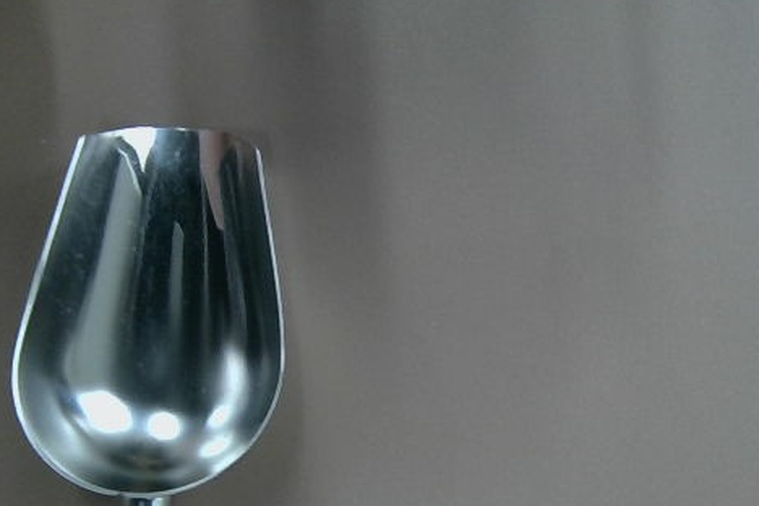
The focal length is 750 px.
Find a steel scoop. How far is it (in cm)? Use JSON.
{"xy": [148, 355], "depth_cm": 27.2}
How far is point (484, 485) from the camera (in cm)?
31.5
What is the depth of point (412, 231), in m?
0.309
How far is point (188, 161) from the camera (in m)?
0.281
